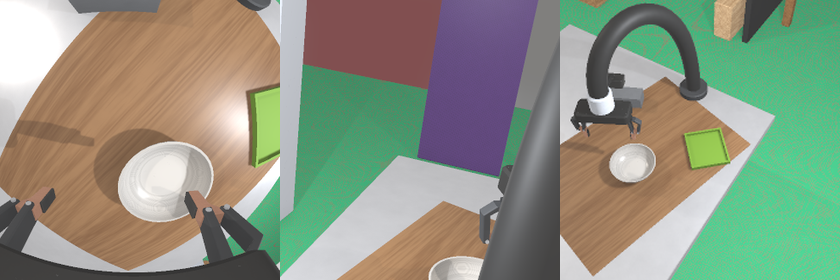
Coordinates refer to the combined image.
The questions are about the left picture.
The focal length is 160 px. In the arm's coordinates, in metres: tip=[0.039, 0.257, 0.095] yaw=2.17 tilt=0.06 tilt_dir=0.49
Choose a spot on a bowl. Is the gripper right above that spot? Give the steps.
Bowl: pixel (164, 181)
Going straight down, the gripper lands at: (123, 152)
Offset right in the image ≈ 0.057 m
Offset up in the image ≈ -0.043 m
Image right, in the arm's axes = (cos(yaw), sin(yaw)) = (cos(2.17), sin(2.17)) = (-0.564, 0.826)
Image up, in the arm's axes = (-sin(yaw), cos(yaw)) = (-0.826, -0.564)
Move = offset right × image right + offset up × image up = 0.057 × (-0.564, 0.826) + (-0.043) × (-0.826, -0.564) = (0.003, 0.071) m
New position = tip + move = (0.039, 0.257) + (0.003, 0.071) = (0.042, 0.328) m
Distance to move = √(0.003² + 0.071²) = 0.071 m
Lined up (within 0.02 m)? 0.071 ≥ 0.02, so no
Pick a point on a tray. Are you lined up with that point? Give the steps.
Tray: pixel (272, 123)
Going straight down, the gripper lands at: (123, 152)
Offset right in the image ≈ 0.243 m
Offset up in the image ≈ 0.042 m
Image right, in the arm's axes = (cos(yaw), sin(yaw)) = (cos(2.17), sin(2.17)) = (-0.564, 0.826)
Image up, in the arm's axes = (-sin(yaw), cos(yaw)) = (-0.826, -0.564)
Move = offset right × image right + offset up × image up = 0.243 × (-0.564, 0.826) + 0.042 × (-0.826, -0.564) = (-0.172, 0.177) m
New position = tip + move = (0.039, 0.257) + (-0.172, 0.177) = (-0.133, 0.434) m
Distance to move = √((-0.172)² + 0.177²) = 0.247 m
Lined up (within 0.02 m)? 0.247 ≥ 0.02, so no
